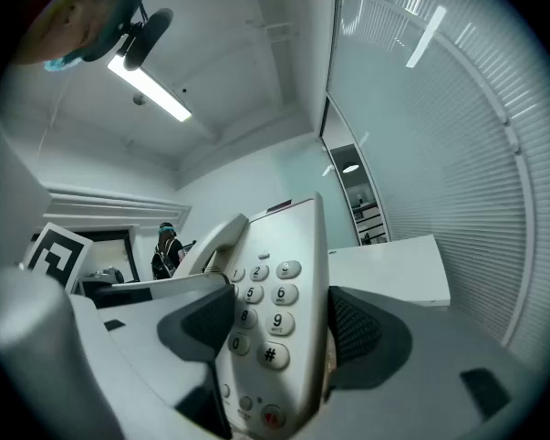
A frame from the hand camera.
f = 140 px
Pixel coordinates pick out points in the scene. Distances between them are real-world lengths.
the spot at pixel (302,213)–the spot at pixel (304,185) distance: 207.2cm
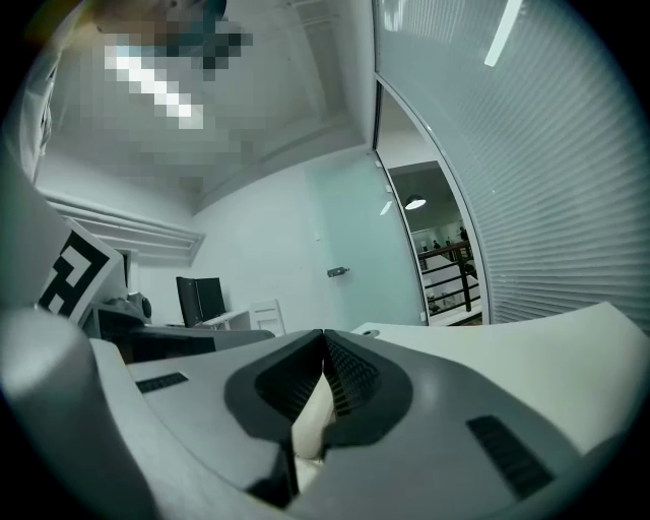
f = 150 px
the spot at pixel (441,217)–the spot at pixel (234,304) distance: 460.6cm
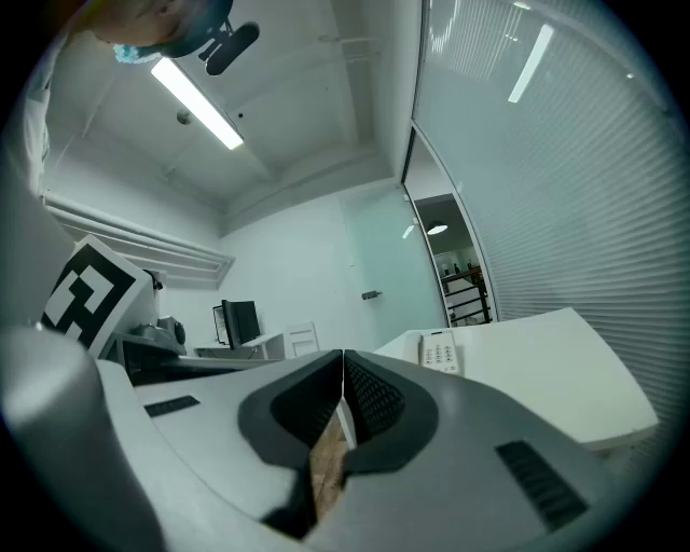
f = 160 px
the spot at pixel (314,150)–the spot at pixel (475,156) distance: 250.8cm
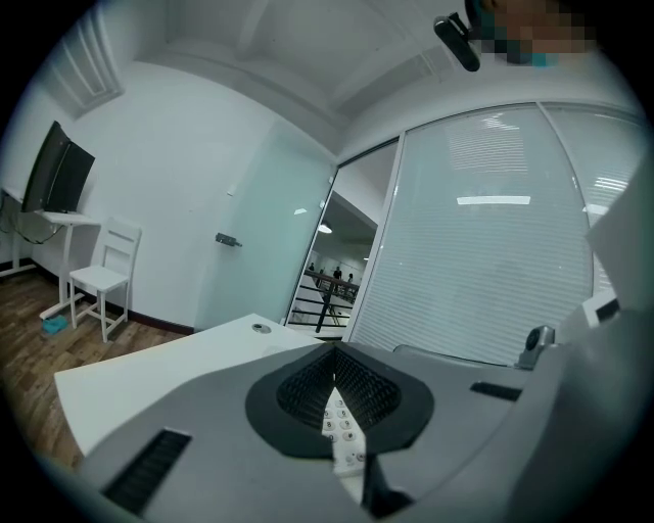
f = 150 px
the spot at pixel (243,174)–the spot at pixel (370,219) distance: 194.6cm
